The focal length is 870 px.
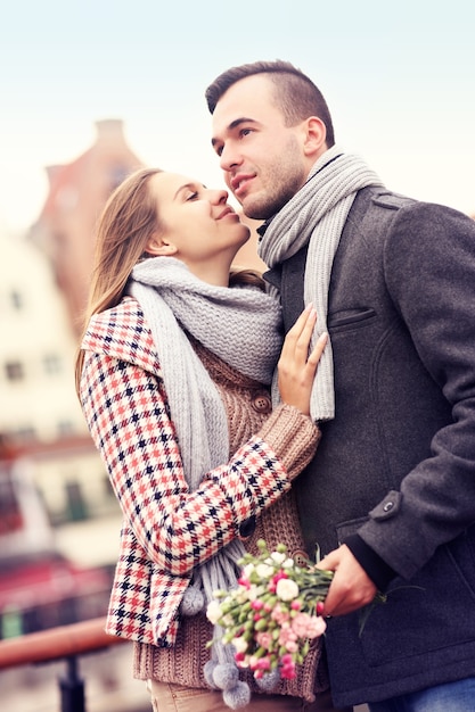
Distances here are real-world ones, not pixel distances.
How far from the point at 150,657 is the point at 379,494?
2.10ft

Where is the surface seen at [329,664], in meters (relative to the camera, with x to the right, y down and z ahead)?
(0.20, 0.68, 1.92)

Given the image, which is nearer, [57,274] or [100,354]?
[100,354]

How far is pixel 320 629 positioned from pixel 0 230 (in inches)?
1362

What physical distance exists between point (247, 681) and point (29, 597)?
1241 inches

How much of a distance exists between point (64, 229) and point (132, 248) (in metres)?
32.5

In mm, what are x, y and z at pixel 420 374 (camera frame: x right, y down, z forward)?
(392, 40, 1858)

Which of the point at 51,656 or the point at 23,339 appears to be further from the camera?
the point at 23,339

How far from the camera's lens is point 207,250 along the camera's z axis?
231 cm

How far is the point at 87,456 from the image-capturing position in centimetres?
3397

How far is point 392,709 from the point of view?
1926 mm

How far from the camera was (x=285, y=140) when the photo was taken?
2.28 metres

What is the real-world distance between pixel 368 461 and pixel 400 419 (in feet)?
0.38

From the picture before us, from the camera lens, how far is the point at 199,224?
232 centimetres

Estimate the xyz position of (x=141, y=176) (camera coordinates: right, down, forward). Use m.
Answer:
(-0.26, -0.50, 2.40)

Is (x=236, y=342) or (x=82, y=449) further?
(x=82, y=449)

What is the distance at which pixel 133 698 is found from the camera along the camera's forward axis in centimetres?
2128

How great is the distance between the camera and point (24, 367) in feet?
110

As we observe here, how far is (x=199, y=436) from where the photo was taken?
1.93m

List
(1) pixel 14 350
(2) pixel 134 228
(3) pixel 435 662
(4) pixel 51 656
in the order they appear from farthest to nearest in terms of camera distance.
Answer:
(1) pixel 14 350
(4) pixel 51 656
(2) pixel 134 228
(3) pixel 435 662

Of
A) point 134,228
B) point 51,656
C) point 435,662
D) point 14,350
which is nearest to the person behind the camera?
point 435,662

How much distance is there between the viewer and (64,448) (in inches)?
1328

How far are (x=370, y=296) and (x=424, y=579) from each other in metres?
0.61
